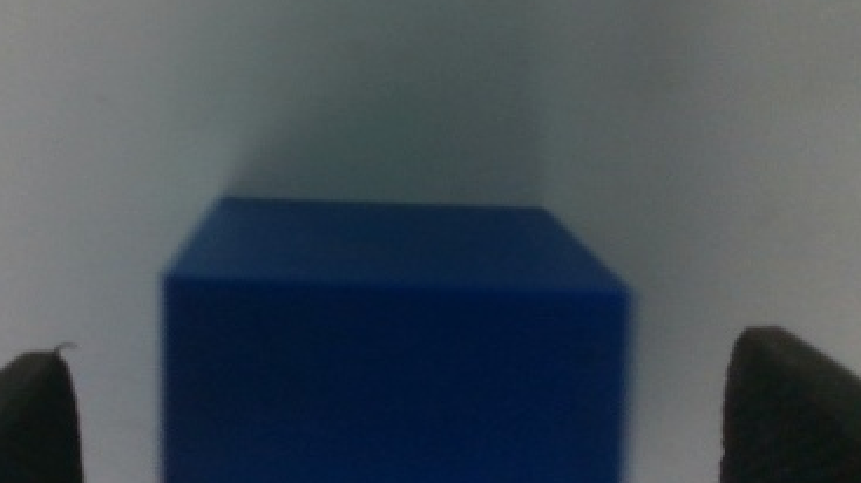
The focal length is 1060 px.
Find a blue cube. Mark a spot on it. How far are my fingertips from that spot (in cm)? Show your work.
Where the fingertips would meet: pixel (411, 408), depth ≈ 11.9 cm
Blue cube: pixel (395, 336), depth ≈ 12.0 cm
Ahead = object depth - fingertip depth = 12.0 - 11.9 = 0.1 cm
Right of the fingertips ≈ -0.2 cm
Down from the fingertips ≈ -0.8 cm
Distance = √(ahead² + right² + down²) = √(0.1² + (-0.2)² + (-0.8)²) = 0.8 cm
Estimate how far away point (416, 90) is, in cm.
16.9
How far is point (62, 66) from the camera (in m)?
0.169
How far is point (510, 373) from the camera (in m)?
0.121
